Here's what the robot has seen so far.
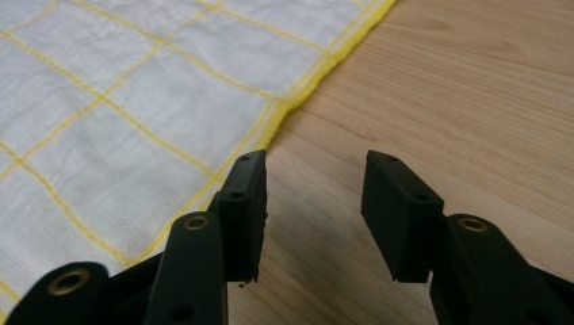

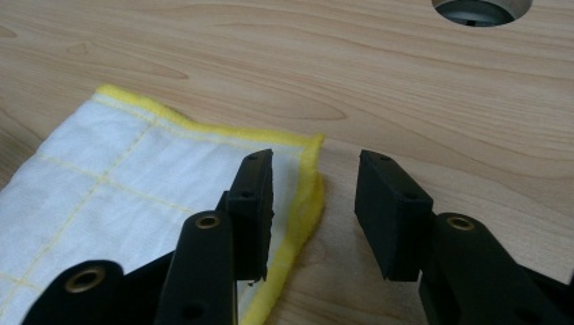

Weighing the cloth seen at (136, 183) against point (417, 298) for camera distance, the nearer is point (417, 298).
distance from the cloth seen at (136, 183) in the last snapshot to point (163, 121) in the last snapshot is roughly 1.5 in
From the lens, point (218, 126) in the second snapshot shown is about 5.9 in away.
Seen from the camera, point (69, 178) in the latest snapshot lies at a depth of 5.9 in.
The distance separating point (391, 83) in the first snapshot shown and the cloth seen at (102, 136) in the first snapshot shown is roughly 5.9 in.
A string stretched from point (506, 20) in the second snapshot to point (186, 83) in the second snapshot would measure 7.7 in.
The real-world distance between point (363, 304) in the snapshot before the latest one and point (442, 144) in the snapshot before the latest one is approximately 3.1 in.
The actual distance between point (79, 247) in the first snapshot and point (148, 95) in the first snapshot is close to 3.2 in.
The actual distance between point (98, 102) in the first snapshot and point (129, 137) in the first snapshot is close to 1.3 in.
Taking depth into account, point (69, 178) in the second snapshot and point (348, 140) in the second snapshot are 5.6 in apart.
